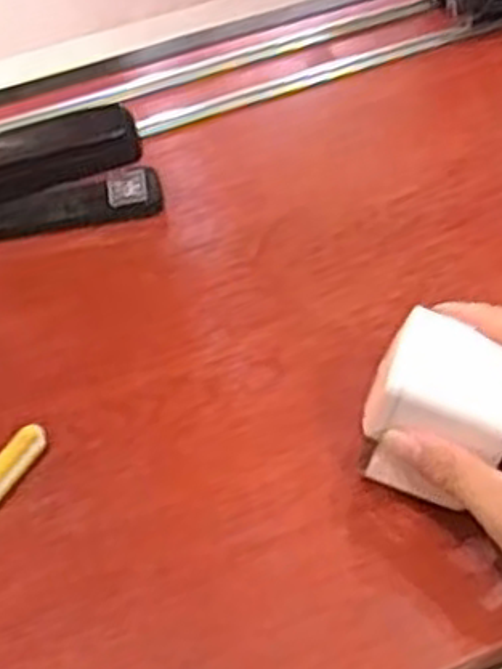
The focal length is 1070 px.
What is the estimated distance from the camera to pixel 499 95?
27.49 inches

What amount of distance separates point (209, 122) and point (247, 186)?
0.08 m

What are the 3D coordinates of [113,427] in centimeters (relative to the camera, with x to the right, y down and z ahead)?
(-7.0, 4.7, 55.8)

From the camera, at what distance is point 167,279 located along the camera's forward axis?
0.62 metres

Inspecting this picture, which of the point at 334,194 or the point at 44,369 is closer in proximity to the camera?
the point at 44,369

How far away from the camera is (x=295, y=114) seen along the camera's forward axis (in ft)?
2.34

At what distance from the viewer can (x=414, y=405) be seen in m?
0.45

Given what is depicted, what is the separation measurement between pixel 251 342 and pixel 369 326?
0.07 metres

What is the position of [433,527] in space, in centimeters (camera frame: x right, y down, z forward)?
(8.5, 8.9, 49.8)

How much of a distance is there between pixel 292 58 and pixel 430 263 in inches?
9.18

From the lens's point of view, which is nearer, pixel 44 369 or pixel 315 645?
pixel 315 645

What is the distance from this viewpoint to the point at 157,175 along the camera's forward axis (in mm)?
677

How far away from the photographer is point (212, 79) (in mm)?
756

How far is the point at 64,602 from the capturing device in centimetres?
50.3

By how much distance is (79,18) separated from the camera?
2.11 m

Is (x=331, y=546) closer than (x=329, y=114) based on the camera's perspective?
Yes

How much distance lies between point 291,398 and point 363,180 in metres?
0.17

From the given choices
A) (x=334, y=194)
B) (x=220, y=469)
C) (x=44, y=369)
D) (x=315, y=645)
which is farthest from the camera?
(x=334, y=194)

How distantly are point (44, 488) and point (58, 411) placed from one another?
0.05 m

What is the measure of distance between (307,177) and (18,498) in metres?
0.27

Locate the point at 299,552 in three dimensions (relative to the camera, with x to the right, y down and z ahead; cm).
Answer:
(2.3, 10.0, 49.8)

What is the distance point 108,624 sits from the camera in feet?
1.62

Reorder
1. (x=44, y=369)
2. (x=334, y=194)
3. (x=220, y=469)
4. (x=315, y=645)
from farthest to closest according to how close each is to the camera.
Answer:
(x=334, y=194) > (x=44, y=369) > (x=220, y=469) > (x=315, y=645)
